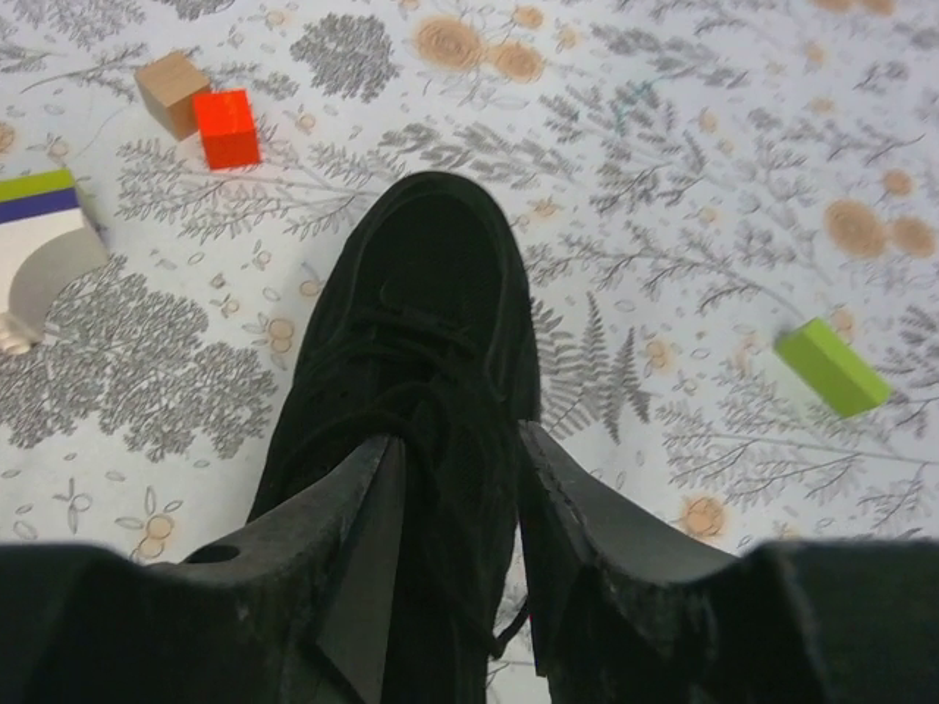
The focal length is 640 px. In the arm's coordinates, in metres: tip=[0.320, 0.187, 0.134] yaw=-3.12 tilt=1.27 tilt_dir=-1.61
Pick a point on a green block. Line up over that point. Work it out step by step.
Green block: pixel (812, 351)
Spot straight below the gripper: (436, 473)
Gap right in the picture: about 0.198 m
Gap up in the picture: about 0.082 m
Picture right, in the arm's axes = (cos(yaw), sin(yaw)) = (cos(-3.12), sin(-3.12)) = (-1.000, -0.022)
Picture up, in the arm's axes = (-sin(yaw), cos(yaw)) = (0.022, -1.000)
Move = gap right * picture right + gap up * picture up = 0.198 * (-1.000, -0.022) + 0.082 * (0.022, -1.000) = (-0.196, -0.086) m
Target = tip + move = (0.320, 0.187) + (-0.196, -0.086) = (0.124, 0.101) m
Length of the move = sqrt((-0.196)^2 + (-0.086)^2) = 0.214 m
Lined up before the move (within 0.02 m)? 0.214 >= 0.02, so no
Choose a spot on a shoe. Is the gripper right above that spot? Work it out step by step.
Shoe: pixel (418, 352)
Spot straight below the gripper: (436, 473)
Gap right in the picture: about -0.005 m
Gap up in the picture: about 0.041 m
Picture right, in the arm's axes = (cos(yaw), sin(yaw)) = (cos(-3.12), sin(-3.12)) = (-1.000, -0.022)
Picture up, in the arm's axes = (-sin(yaw), cos(yaw)) = (0.022, -1.000)
Move = gap right * picture right + gap up * picture up = -0.005 * (-1.000, -0.022) + 0.041 * (0.022, -1.000) = (0.006, -0.041) m
Target = tip + move = (0.320, 0.187) + (0.006, -0.041) = (0.326, 0.146) m
Length of the move = sqrt(0.006^2 + (-0.041)^2) = 0.041 m
Lined up (within 0.02 m)? 0.041 >= 0.02, so no
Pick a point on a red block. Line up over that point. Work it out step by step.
Red block: pixel (220, 109)
Spot straight below the gripper: (436, 473)
Gap right in the picture: about -0.095 m
Gap up in the picture: about 0.178 m
Picture right, in the arm's axes = (cos(yaw), sin(yaw)) = (cos(-3.12), sin(-3.12)) = (-1.000, -0.022)
Picture up, in the arm's axes = (-sin(yaw), cos(yaw)) = (0.022, -1.000)
Move = gap right * picture right + gap up * picture up = -0.095 * (-1.000, -0.022) + 0.178 * (0.022, -1.000) = (0.099, -0.176) m
Target = tip + move = (0.320, 0.187) + (0.099, -0.176) = (0.419, 0.011) m
Length of the move = sqrt(0.099^2 + (-0.176)^2) = 0.202 m
Lined up before the move (within 0.02 m)? 0.202 >= 0.02, so no
